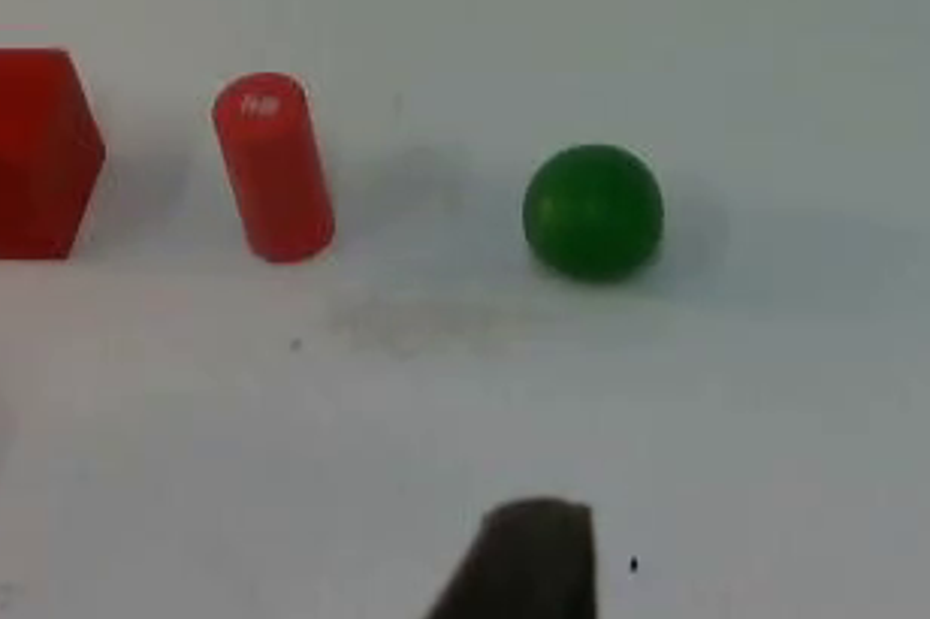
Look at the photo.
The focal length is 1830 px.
(1) If a card slides sideways across the lens and the red cylinder at 264,125 is still visible after the green ball is hidden, which side did the card come from, left or right?
A) left B) right
Solution: B
(2) Moving the green ball only sideways to close the gap with the red cylinder at 264,125, does it go right or left?
A) right B) left
Solution: B
